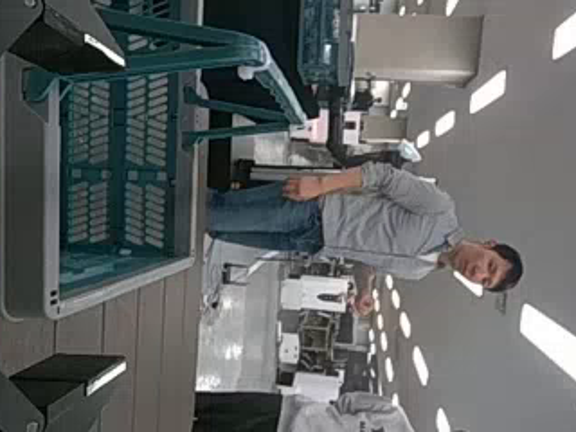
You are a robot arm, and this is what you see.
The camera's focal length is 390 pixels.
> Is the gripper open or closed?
Open
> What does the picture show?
A sideways view of a large indoor space with a teal basket in a grey rim close to the camera, a dark-haired person in a grey shirt and jeans standing beyond it, and rows of bright ceiling lights.
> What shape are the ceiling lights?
Rectangular
> Which is the more faraway one, pixel column 260, row 96 or pixel column 566, row 339?
Pixel column 566, row 339.
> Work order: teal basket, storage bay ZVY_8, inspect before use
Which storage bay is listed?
ZVY_8
> Which of these two is further from the camera: the handle located at column 182, row 60, the crate located at column 110, row 162?
The crate, by depth.
> distance from camera to pixel column 155, row 159? Give it in inches.
Its depth is about 15.9 inches.
